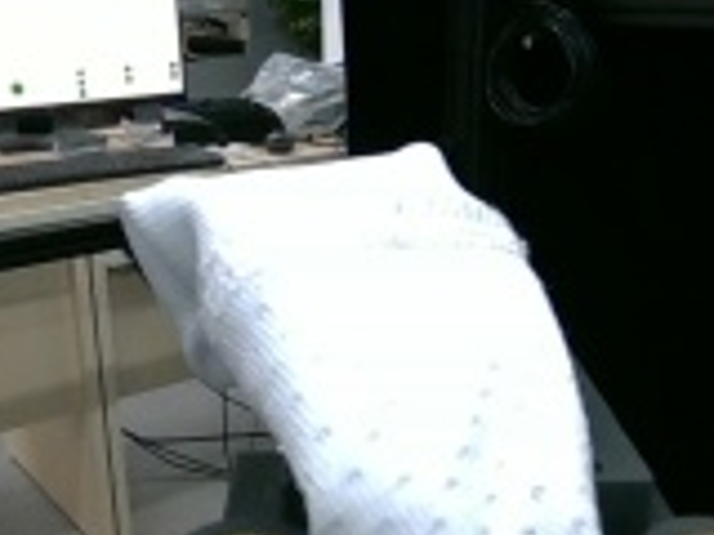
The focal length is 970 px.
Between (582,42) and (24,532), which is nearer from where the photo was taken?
(582,42)

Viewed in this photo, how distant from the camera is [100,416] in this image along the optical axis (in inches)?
71.52

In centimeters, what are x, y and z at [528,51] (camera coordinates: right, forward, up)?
(23.9, 138.4, 30.1)

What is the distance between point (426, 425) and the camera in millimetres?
73

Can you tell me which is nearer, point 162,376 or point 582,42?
point 582,42

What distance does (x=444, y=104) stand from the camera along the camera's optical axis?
1.501 metres

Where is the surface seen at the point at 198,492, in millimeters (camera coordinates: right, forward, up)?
(-359, 2157, -510)

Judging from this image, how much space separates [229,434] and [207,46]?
357.2 cm

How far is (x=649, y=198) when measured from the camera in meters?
1.349

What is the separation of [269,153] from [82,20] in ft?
1.626

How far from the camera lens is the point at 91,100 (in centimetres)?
206.0

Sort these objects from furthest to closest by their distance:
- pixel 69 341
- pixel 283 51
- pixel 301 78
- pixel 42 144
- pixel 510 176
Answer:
pixel 283 51, pixel 301 78, pixel 42 144, pixel 69 341, pixel 510 176

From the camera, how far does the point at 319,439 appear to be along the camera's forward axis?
0.239 feet

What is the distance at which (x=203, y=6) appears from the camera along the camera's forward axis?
5.563 metres

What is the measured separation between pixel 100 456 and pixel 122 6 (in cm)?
92.9

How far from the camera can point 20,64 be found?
1.963 m

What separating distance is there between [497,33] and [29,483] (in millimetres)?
1516

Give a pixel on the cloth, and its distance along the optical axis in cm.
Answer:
[412, 470], 7.1 cm
